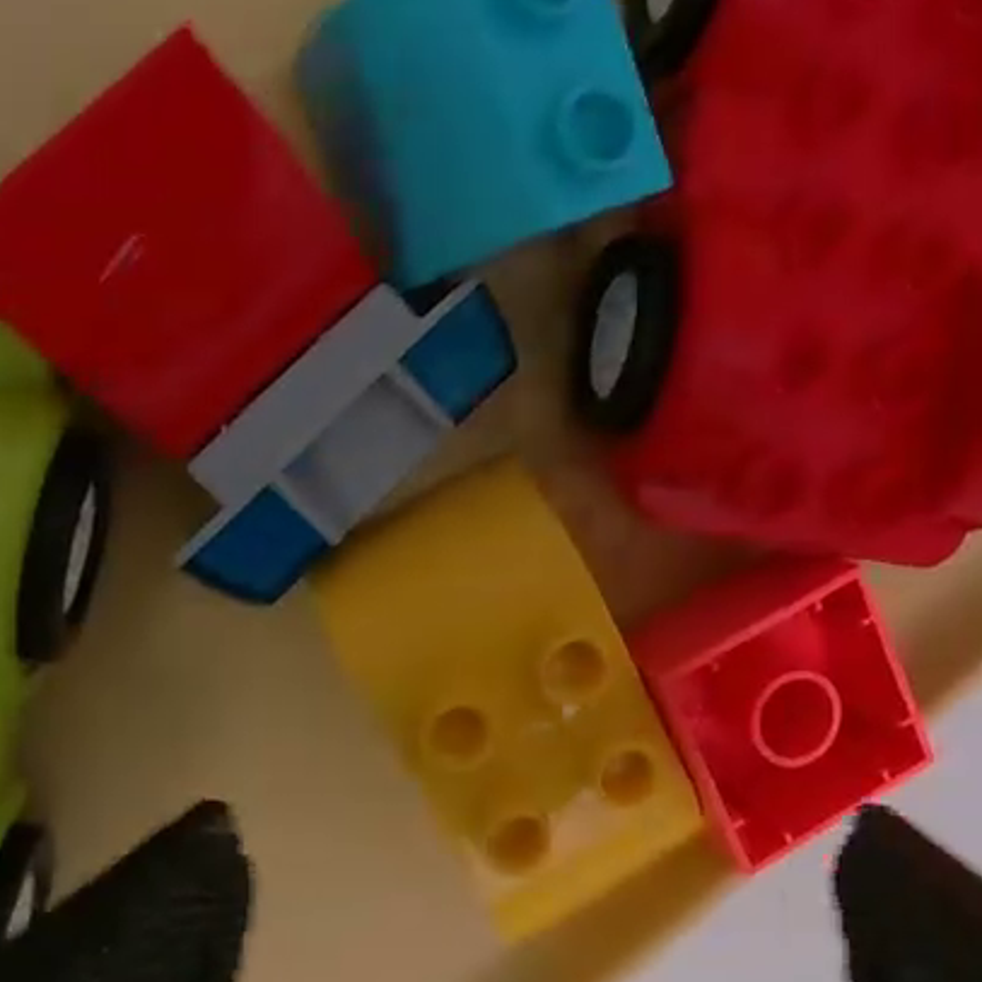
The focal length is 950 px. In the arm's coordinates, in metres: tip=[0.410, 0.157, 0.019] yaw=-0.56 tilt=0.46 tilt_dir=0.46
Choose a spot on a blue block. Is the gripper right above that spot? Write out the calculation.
Blue block: at (469, 85)
Where the gripper would land: (492, 779)
Gap right in the picture: about -0.004 m
Gap up in the picture: about 0.079 m
Picture right, in the arm's axes = (cos(yaw), sin(yaw)) = (cos(-0.56), sin(-0.56)) = (0.847, -0.531)
Picture up, in the arm's axes = (-sin(yaw), cos(yaw)) = (0.531, 0.847)
Move = gap right * picture right + gap up * picture up = -0.004 * (0.847, -0.531) + 0.079 * (0.531, 0.847) = (0.039, 0.069) m
Goal = tip + move = (0.410, 0.157) + (0.039, 0.069) = (0.449, 0.226) m
Distance to move = sqrt(0.039^2 + 0.069^2) = 0.079 m
Lined up (within 0.02 m)? 0.079 >= 0.02, so no
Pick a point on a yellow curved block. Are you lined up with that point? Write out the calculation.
Yellow curved block: at (469, 621)
Where the gripper would land: (492, 779)
Gap right in the picture: about -0.002 m
Gap up in the picture: about 0.020 m
Picture right, in the arm's axes = (cos(yaw), sin(yaw)) = (cos(-0.56), sin(-0.56)) = (0.847, -0.531)
Picture up, in the arm's axes = (-sin(yaw), cos(yaw)) = (0.531, 0.847)
Move = gap right * picture right + gap up * picture up = -0.002 * (0.847, -0.531) + 0.020 * (0.531, 0.847) = (0.009, 0.018) m
Goal = tip + move = (0.410, 0.157) + (0.009, 0.018) = (0.419, 0.175) m
Distance to move = sqrt(0.009^2 + 0.018^2) = 0.02012 m
Lined up (within 0.02 m)? 0.02012 >= 0.02, so no
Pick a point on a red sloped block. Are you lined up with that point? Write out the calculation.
Red sloped block: at (773, 676)
Where the gripper would land: (492, 779)
Gap right in the picture: about 0.038 m
Gap up in the picture: about 0.011 m
Picture right, in the arm's axes = (cos(yaw), sin(yaw)) = (cos(-0.56), sin(-0.56)) = (0.847, -0.531)
Picture up, in the arm's axes = (-sin(yaw), cos(yaw)) = (0.531, 0.847)
Move = gap right * picture right + gap up * picture up = 0.038 * (0.847, -0.531) + 0.011 * (0.531, 0.847) = (0.038, -0.011) m
Goal = tip + move = (0.410, 0.157) + (0.038, -0.011) = (0.448, 0.146) m
Distance to move = sqrt(0.038^2 + (-0.011)^2) = 0.040 m
Lined up (within 0.02 m)? 0.040 >= 0.02, so no
